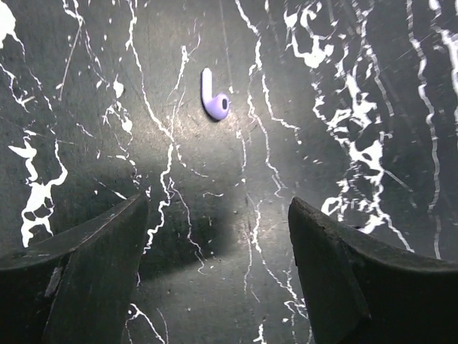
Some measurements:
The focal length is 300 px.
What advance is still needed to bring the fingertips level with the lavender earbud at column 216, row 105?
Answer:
2.4 inches
